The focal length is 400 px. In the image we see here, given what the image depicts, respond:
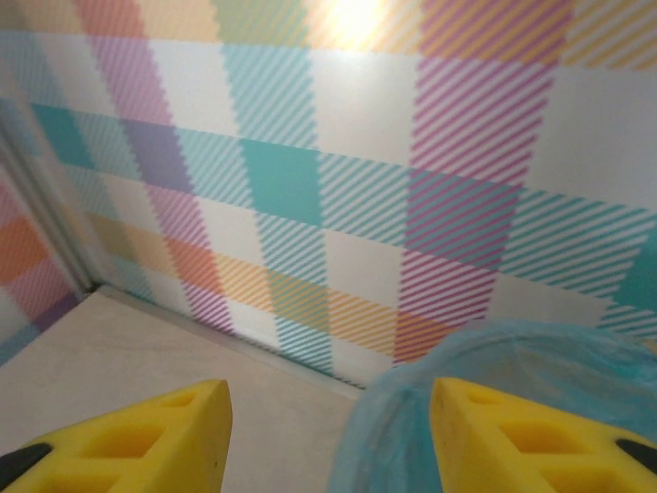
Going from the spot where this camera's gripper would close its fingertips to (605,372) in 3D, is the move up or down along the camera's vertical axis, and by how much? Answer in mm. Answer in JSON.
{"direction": "down", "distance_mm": 44}

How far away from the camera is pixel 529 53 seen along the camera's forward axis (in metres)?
0.250

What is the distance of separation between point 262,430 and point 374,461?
13.75 inches

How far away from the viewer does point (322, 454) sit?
491 millimetres

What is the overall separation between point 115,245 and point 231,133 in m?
0.381

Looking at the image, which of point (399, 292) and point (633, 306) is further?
point (399, 292)

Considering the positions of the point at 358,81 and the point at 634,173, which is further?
the point at 358,81

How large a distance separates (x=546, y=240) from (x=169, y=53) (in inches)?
14.68

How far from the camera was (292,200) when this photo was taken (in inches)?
16.56

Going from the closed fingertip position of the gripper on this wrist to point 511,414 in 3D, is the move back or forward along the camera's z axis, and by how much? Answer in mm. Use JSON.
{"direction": "back", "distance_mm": 21}

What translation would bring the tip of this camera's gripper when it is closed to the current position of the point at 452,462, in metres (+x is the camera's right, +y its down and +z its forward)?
(0.024, 0.008, -0.013)

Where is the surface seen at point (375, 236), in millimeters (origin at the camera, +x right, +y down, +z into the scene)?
(51, -11, 398)

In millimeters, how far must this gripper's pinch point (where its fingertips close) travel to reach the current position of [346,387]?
501

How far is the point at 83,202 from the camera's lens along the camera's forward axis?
2.058 feet

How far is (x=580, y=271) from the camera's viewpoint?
0.321 metres

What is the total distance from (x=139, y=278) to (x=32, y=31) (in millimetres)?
386

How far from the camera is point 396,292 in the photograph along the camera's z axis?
1.412ft

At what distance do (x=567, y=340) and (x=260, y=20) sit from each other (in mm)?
324

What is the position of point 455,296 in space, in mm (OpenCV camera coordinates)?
(130, 48, 397)

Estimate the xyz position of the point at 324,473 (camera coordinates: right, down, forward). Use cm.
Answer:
(0.1, 26.7, 47.3)

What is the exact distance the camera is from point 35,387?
58.5cm

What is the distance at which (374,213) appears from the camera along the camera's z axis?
0.382m

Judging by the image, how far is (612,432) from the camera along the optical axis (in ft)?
0.214

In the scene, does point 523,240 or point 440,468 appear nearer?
point 440,468

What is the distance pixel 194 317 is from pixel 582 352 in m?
0.578

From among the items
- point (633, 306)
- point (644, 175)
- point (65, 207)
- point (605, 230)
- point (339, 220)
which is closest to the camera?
point (644, 175)

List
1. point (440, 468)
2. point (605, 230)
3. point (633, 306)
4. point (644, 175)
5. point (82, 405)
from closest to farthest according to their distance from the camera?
1. point (440, 468)
2. point (644, 175)
3. point (605, 230)
4. point (633, 306)
5. point (82, 405)
